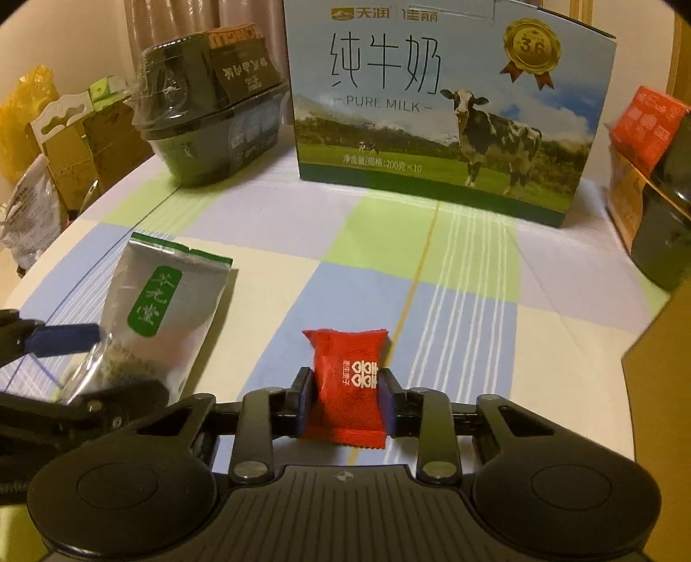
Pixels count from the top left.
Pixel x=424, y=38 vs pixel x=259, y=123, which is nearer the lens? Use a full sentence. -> In this photo, of pixel x=424, y=38 and pixel x=259, y=123, the one closer to the camera is pixel x=424, y=38.
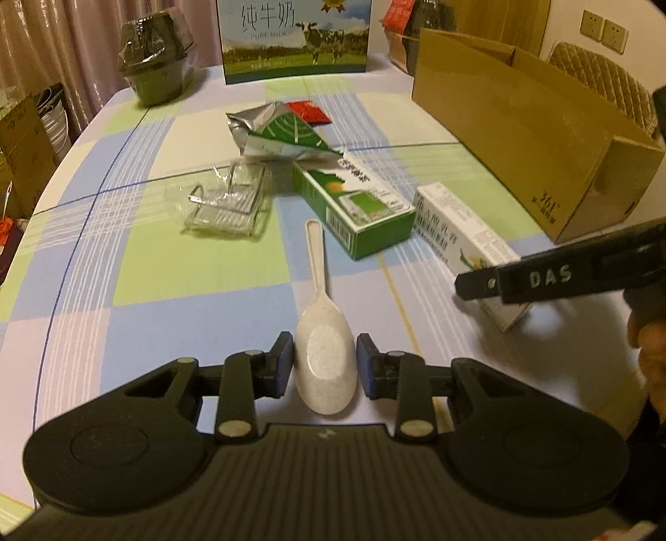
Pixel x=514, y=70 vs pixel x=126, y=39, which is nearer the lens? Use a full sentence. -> In this photo, of pixel x=514, y=70 and pixel x=126, y=39, the one closer to the camera is pixel x=514, y=70.
